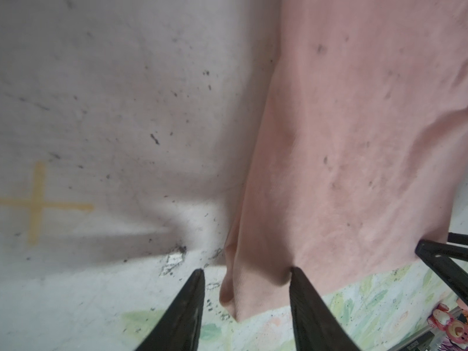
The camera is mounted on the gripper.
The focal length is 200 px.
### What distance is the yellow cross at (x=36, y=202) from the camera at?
About 72 millimetres

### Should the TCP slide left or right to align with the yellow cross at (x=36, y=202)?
Left

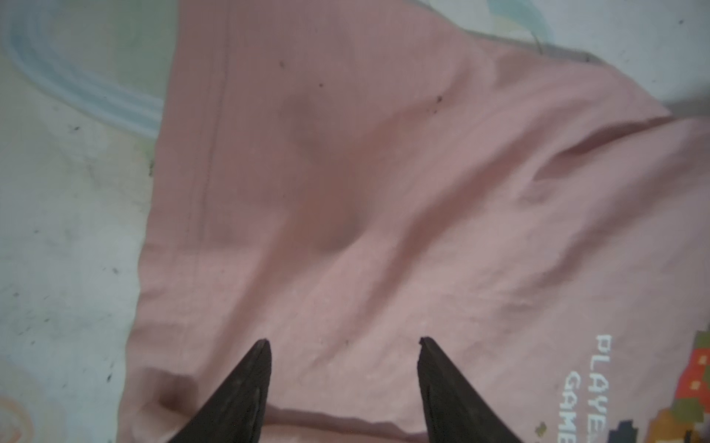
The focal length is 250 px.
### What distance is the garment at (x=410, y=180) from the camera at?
About 140 millimetres

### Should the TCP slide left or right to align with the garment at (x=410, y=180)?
Right

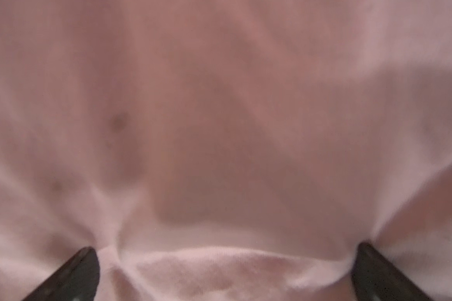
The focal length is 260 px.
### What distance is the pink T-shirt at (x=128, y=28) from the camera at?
About 85 millimetres

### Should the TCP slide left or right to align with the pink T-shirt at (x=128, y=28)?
Left

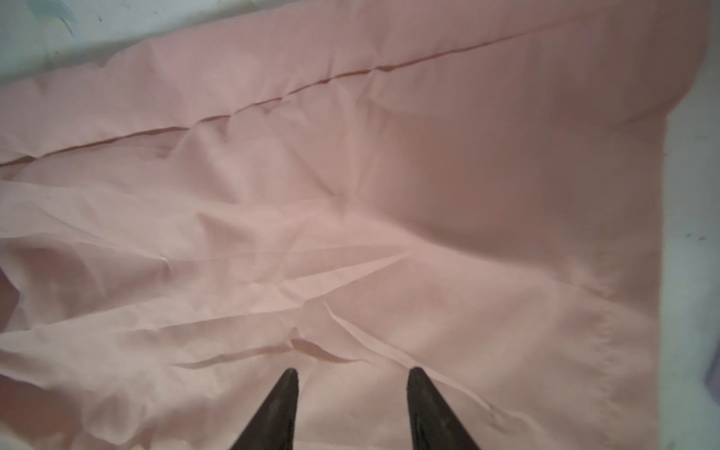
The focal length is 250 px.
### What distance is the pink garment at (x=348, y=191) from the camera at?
About 161 millimetres

